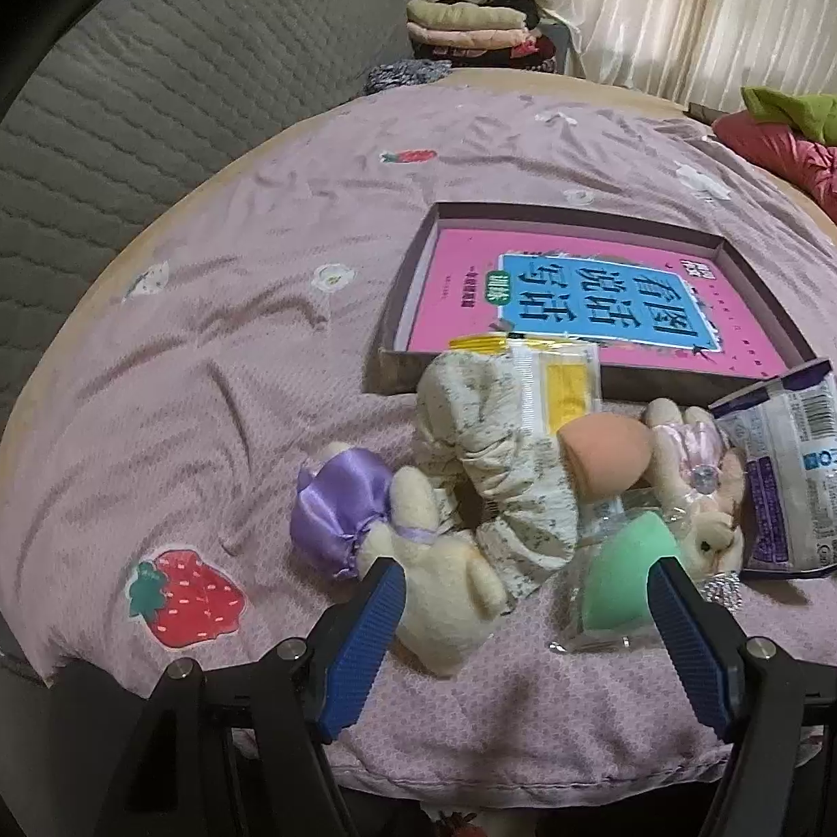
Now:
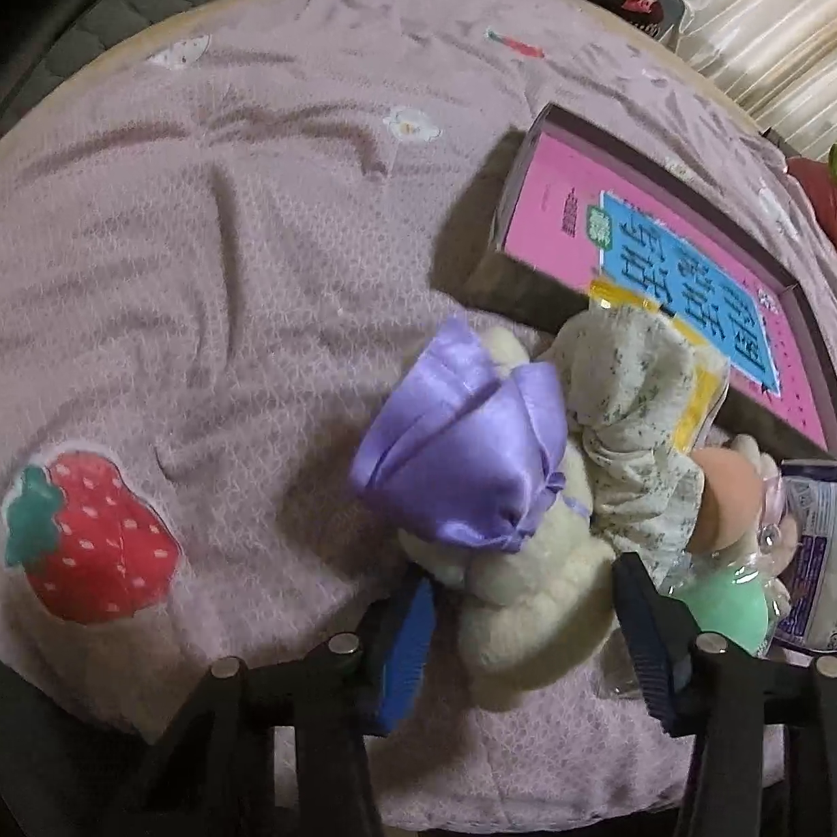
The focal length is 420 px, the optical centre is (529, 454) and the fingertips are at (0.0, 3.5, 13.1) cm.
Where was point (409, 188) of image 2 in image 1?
[344, 326]
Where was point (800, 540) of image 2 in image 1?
[745, 469]
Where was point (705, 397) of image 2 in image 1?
[578, 384]
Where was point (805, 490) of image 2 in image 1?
[736, 422]
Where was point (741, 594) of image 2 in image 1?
[638, 531]
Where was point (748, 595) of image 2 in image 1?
[645, 530]
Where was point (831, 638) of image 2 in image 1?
[820, 553]
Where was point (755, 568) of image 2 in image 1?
[683, 507]
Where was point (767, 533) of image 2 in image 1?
[700, 474]
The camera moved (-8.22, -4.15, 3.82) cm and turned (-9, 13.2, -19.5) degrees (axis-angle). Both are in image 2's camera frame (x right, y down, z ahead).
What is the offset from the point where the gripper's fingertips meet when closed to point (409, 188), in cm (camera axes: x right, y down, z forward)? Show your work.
In image 1: (344, 326)
Lens distortion: large, but it has little effect on this depth
With the camera's turn undone = (344, 326) rotated by (9, -13.2, 19.5) degrees = (275, 140)
Shift in x = 275 − 409 = -134 px
Pixels from centre = 275 − 529 = -254 px
Depth = (focal length × move right − pixels from centre × move ahead) ÷ shift = (420 × (-8.22) − (-254) × 3.82) ÷ (-134) = (-3452.4 − (-970.28)) ÷ (-134) = -2482.12 ÷ (-134) = 18.5 cm
Right of the camera ≈ -6.4 cm
Down from the camera ≈ -14.2 cm
Offset = (right, down, depth) − fingertips = (-6.4, -14.2, 18.5) − (0.0, 3.5, 13.1) = (-6.4, -17.7, 5.4) cm
Between the fingers? no
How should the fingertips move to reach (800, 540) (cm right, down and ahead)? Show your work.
In image 1: (745, 469)
Lens distortion: too large to triangulate
Depth by eye ≈ 19.0 cm
Right of the camera ≈ 14.7 cm
Down from the camera ≈ 4.7 cm
Offset = (right, down, depth) − fingertips = (14.7, 4.7, 19.0) − (0.0, 3.5, 13.1) = (14.7, 1.2, 5.9) cm
Between the fingers? no
